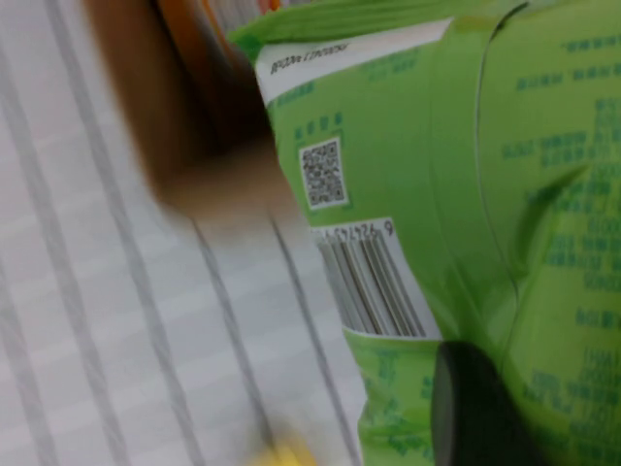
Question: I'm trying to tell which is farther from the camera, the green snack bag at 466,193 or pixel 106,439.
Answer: pixel 106,439

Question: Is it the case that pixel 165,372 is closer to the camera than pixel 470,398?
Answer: no

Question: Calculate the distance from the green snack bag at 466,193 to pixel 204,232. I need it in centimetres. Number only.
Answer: 28.8

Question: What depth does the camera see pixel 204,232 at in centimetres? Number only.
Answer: 37.5

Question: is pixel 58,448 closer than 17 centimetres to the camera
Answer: no

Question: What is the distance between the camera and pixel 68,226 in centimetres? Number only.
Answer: 38.8

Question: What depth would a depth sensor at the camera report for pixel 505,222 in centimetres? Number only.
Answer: 9.9

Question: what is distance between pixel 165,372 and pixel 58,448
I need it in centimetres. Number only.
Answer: 8.7

